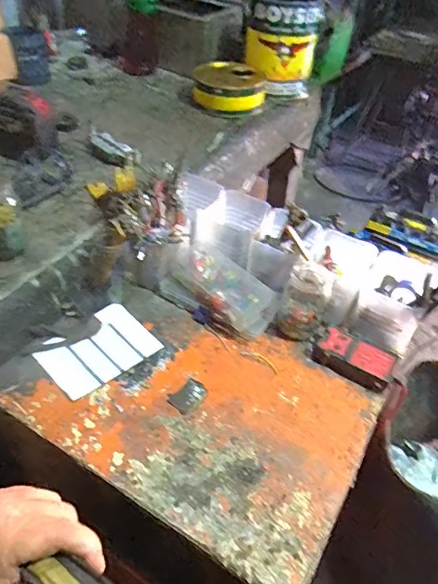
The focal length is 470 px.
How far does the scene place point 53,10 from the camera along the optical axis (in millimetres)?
1226

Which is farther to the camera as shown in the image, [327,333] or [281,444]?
[327,333]

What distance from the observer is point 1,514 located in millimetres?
312

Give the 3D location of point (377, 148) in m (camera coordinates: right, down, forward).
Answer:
(0.689, -0.625, 2.032)

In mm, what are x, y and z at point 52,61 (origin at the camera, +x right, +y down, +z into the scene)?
(-435, -603, 1221)

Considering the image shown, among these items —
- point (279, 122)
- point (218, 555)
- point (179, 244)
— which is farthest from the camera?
point (279, 122)

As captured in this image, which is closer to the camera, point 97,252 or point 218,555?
point 218,555

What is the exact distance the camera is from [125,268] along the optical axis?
2.228ft

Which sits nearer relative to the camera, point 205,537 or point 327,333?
point 205,537

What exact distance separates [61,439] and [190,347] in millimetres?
201

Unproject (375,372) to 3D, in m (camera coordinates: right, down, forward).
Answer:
(0.206, 0.107, 0.616)

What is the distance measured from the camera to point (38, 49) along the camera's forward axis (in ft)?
3.330

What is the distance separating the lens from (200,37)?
109.0 cm

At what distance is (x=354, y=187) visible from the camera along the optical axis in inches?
76.19

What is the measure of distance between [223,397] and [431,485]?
41.1cm

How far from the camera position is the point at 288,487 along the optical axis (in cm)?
52.1

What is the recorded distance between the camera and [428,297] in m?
0.602

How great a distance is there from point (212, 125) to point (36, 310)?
58.6 cm

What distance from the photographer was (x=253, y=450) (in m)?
0.549

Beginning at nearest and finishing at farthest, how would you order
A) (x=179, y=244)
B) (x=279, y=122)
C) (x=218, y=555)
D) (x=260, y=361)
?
(x=218, y=555) < (x=260, y=361) < (x=179, y=244) < (x=279, y=122)

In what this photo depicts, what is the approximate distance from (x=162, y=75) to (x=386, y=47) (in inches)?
46.69

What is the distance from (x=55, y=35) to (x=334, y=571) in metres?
1.426

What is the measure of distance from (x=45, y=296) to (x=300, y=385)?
0.368 meters
